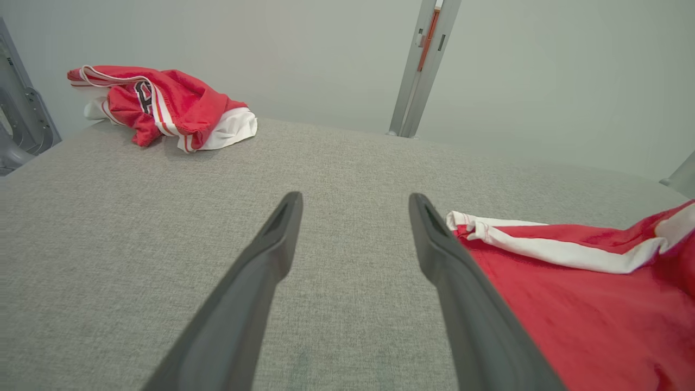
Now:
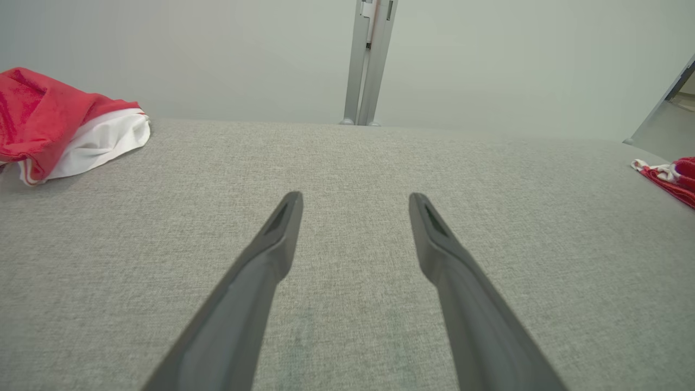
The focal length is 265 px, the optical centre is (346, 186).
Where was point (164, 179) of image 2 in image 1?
[275, 159]
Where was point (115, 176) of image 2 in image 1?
[241, 153]
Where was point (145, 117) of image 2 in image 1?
[253, 115]
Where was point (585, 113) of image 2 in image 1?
[620, 148]
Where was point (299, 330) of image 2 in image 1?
[372, 258]
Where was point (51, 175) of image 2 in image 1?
[202, 147]
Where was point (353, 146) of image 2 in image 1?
[404, 153]
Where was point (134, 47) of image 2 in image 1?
[228, 56]
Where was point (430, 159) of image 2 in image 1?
[465, 169]
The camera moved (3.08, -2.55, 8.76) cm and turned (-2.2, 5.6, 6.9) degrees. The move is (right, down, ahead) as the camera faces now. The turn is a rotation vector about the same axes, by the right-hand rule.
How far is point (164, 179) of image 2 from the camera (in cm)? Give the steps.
In image 1: (275, 159)
Lens distortion: small
Without the rotation = (275, 159) rotated by (2.2, -5.6, -6.9) degrees = (243, 158)
Parallax in x = 243 - 164 = 79 px
Pixels from centre = 243 - 346 = -103 px
Depth = (focal length · move right - pixels from centre · move ahead) / parallax = (265 · 3.08 - (-103) · 8.76) / 79 = (816.2 - (-902.28)) / 79 = 1718.48 / 79 = 21.8 cm
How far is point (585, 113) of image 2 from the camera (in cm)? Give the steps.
In image 1: (620, 148)
Lens distortion: too large to triangulate
Depth by eye ≈ 75.6 cm
